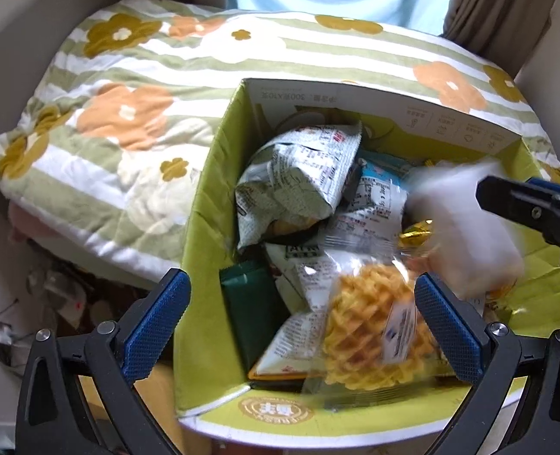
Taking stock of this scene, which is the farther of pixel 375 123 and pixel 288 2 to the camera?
pixel 288 2

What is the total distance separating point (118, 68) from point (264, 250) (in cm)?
76.3

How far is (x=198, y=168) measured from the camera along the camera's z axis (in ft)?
1.735

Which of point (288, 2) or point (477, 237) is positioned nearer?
point (477, 237)

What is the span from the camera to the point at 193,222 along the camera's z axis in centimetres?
14.6

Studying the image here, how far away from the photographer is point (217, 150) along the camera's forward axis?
0.173 meters

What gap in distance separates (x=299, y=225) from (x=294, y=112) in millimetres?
106

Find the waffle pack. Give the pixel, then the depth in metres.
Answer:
(369, 342), 0.140 metres

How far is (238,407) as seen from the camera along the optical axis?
0.138 m

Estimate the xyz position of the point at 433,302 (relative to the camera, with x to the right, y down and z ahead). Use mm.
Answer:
(62, 33, 94)

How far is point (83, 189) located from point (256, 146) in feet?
1.451

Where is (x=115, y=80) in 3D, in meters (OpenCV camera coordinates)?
(-0.483, -0.395, 0.565)

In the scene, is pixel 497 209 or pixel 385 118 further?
pixel 385 118

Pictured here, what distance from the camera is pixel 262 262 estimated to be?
0.210 m

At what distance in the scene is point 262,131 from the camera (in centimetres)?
24.9

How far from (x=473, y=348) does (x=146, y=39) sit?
3.467ft

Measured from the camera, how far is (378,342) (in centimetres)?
14.0

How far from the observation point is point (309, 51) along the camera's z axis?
71.1 centimetres
